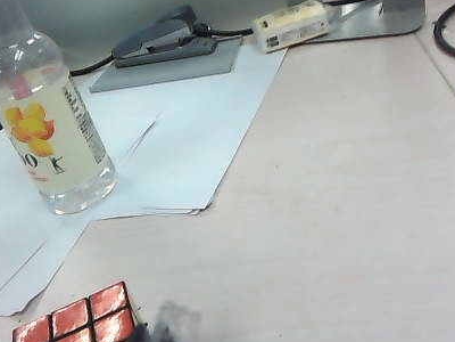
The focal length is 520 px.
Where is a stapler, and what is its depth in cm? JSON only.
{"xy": [171, 38], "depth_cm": 63.2}
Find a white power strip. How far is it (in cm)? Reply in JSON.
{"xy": [287, 26], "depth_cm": 56.9}
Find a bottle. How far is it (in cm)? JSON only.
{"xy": [22, 68], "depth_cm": 36.5}
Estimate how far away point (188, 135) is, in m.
0.479
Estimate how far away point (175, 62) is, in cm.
63.3
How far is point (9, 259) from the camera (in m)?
0.394
